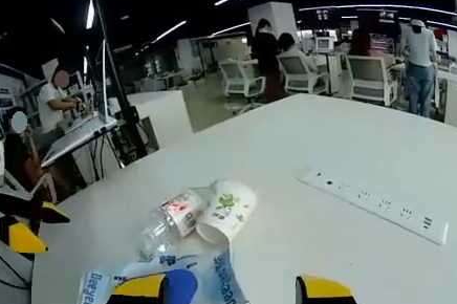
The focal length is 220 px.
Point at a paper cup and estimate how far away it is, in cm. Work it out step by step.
Pixel: (233, 201)
Opposite edges: (215, 245), (238, 184)
Size in the image = √((238 - 215)² + (245 - 184)²) = 65 px
Real size ≈ 9.2 cm
Depth = focal length · real size / size in the image = 220 · 9.2 / 65 = 31.1 cm
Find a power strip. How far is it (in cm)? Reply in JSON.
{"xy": [314, 177], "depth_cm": 39.5}
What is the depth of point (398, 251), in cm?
21.6
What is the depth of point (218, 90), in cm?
476.2
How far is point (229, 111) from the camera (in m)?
3.581
